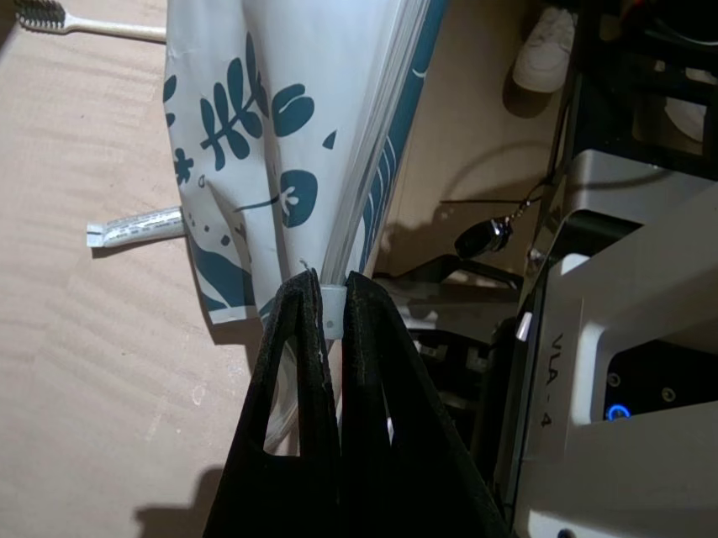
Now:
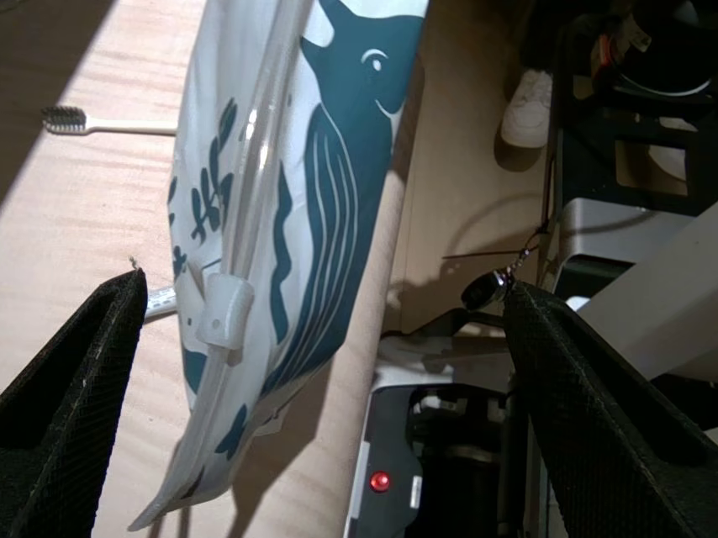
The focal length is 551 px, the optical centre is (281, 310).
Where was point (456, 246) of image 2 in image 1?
[452, 191]
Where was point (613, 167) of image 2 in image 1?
[630, 119]
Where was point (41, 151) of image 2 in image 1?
[14, 49]
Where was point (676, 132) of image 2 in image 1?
[701, 85]
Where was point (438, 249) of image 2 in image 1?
[434, 192]
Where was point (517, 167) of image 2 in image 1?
[525, 113]
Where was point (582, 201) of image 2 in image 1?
[593, 153]
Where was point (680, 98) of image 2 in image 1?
[712, 48]
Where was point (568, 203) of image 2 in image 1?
[579, 154]
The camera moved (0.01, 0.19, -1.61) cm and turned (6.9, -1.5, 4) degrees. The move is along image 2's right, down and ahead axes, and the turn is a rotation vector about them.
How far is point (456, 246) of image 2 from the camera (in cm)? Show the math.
In image 1: (452, 191)
Lens distortion: small
Corrected for the turn = (452, 191) rotated by (-6.9, 1.5, -4) degrees = (458, 246)
Parallax in x = 458 − 456 = 2 px, too small to triangulate
Estimated depth ≈ 115.2 cm
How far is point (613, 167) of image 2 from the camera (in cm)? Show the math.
In image 1: (630, 119)
Lens distortion: small
Corrected for the turn = (630, 119) rotated by (-6.9, 1.5, -4) degrees = (626, 165)
Parallax in x = 626 − 613 = 13 px
Pixels from centre = 626 − 281 = 345 px
Depth = (focal length × move right − pixels from centre × move ahead) ÷ parallax = (551 × 0.01 − 345 × (-1.61)) ÷ 13 = (5.51 − (-555.45)) ÷ 13 = 560.96 ÷ 13 = 43.2 cm
